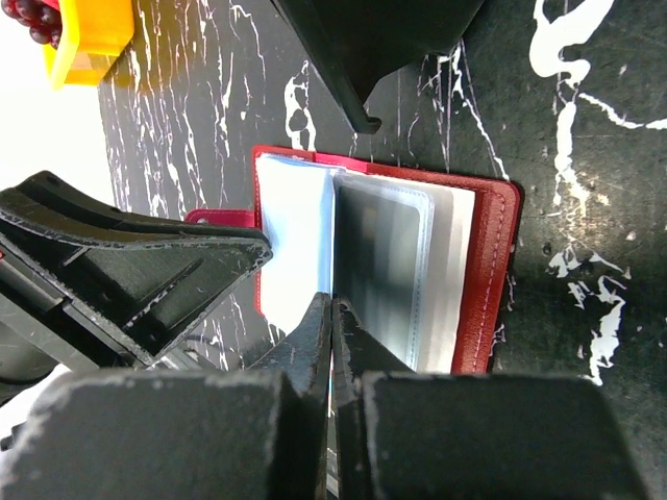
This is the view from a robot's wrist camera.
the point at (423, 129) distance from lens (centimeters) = 14.5
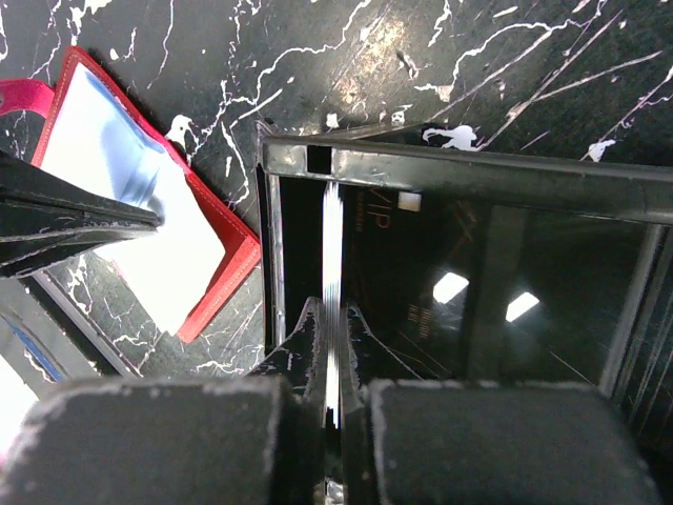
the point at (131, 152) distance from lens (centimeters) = 22.4
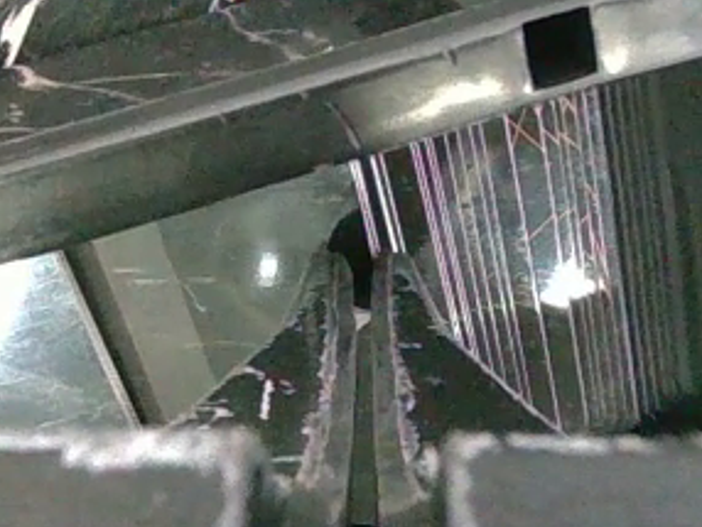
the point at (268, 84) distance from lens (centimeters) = 8.5
